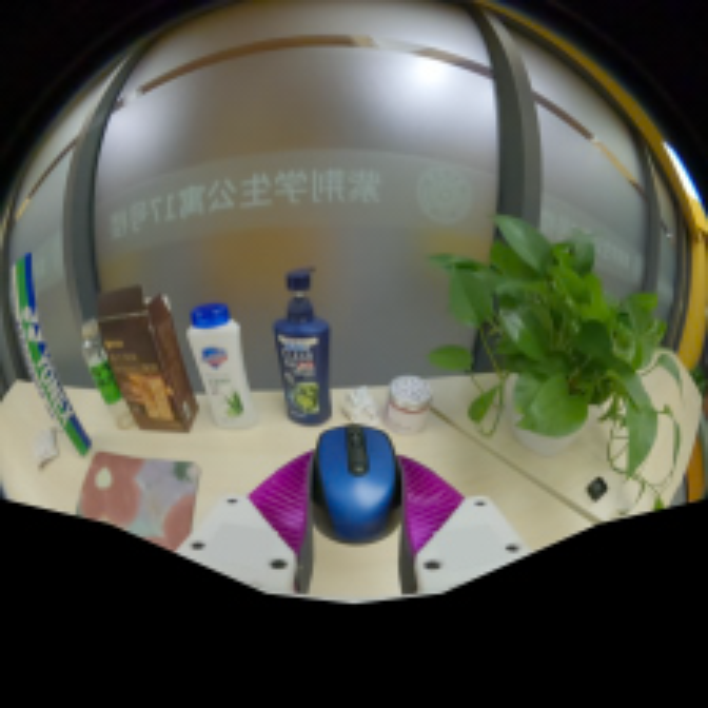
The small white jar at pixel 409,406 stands 7.1 cm high.
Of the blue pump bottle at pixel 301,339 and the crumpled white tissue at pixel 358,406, the blue pump bottle is taller.
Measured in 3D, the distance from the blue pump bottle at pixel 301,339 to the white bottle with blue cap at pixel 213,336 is 12.1 cm.
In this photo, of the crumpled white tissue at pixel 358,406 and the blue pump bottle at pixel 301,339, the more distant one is the crumpled white tissue.
